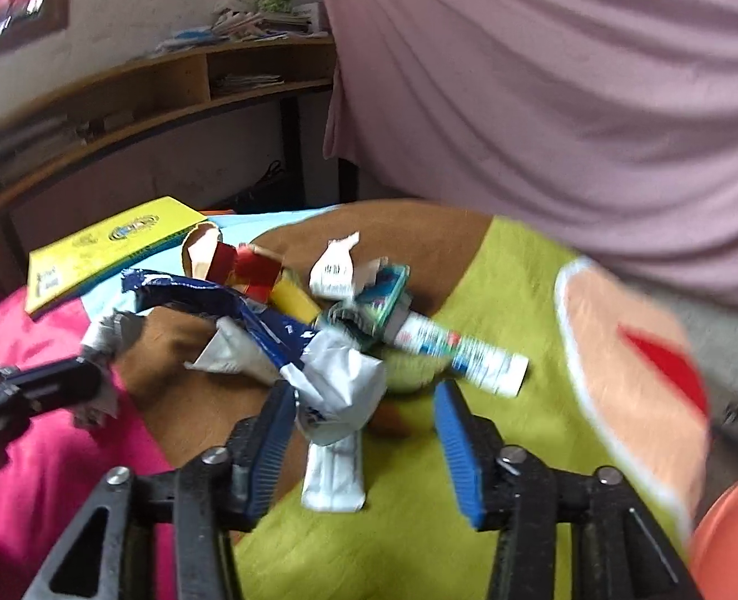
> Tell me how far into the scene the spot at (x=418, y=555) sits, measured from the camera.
9.6 cm
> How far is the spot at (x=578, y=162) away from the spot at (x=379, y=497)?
91.7 cm
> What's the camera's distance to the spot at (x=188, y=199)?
106.9 cm
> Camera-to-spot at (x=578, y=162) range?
71.6 cm
